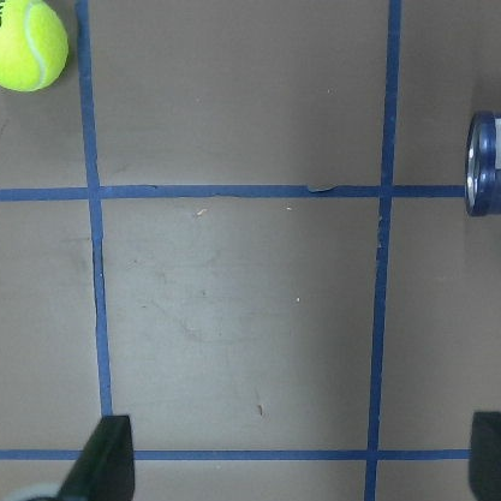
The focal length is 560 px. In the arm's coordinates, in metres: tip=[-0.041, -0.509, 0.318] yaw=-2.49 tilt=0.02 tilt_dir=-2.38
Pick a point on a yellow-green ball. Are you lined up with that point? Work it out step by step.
Yellow-green ball: at (15, 36)
Going straight down, the gripper lands at: (275, 255)
Error right in the picture ≈ -0.175 m
Error up in the picture ≈ 0.163 m
Picture right, in the arm's axes = (cos(yaw), sin(yaw)) = (cos(-2.49), sin(-2.49)) = (-0.795, -0.606)
Picture up, in the arm's axes = (-sin(yaw), cos(yaw)) = (0.606, -0.795)
Move = error right × picture right + error up × picture up = -0.175 × (-0.795, -0.606) + 0.163 × (0.606, -0.795) = (0.238, -0.024) m
New position = tip + move = (-0.041, -0.509) + (0.238, -0.024) = (0.197, -0.533) m
Length of the move = √(0.238² + (-0.024)²) = 0.239 m
Lined up (within 0.02 m)? 0.239 ≥ 0.02, so no
